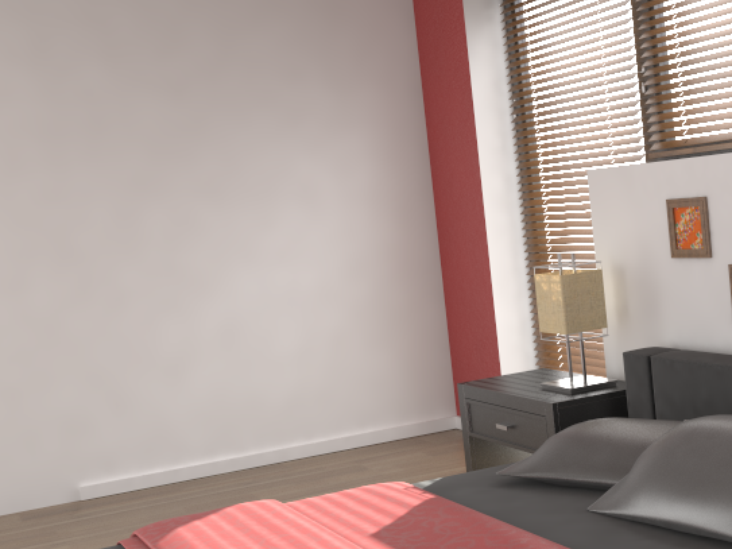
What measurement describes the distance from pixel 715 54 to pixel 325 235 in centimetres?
213

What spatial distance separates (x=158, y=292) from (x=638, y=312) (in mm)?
2203

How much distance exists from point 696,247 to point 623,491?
4.00 ft

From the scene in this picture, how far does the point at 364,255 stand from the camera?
19.0 ft

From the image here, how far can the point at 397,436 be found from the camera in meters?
5.86

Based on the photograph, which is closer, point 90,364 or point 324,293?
point 90,364

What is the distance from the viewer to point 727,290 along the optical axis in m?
3.89

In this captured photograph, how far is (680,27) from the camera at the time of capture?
171 inches

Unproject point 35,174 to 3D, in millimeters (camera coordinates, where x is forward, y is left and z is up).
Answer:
(5187, 1444, 436)

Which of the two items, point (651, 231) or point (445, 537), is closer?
point (445, 537)

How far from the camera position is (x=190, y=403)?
5.47m

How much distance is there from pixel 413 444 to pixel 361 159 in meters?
1.39

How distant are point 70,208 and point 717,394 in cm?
292

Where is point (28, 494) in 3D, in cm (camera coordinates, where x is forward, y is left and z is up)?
(519, 148, -97)

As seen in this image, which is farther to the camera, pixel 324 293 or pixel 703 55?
pixel 324 293

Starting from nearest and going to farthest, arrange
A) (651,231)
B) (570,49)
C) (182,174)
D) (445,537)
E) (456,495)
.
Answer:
(445,537)
(456,495)
(651,231)
(570,49)
(182,174)

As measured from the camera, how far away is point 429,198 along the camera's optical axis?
5.94 m

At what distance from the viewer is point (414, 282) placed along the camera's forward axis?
5.91 meters

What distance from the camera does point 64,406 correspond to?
525 centimetres

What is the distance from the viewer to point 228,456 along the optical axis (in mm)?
5547

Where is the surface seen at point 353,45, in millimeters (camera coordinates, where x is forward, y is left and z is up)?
(5771, 60, 1101)

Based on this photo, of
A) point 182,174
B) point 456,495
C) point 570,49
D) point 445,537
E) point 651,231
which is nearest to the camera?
point 445,537

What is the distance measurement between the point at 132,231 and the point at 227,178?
507 millimetres
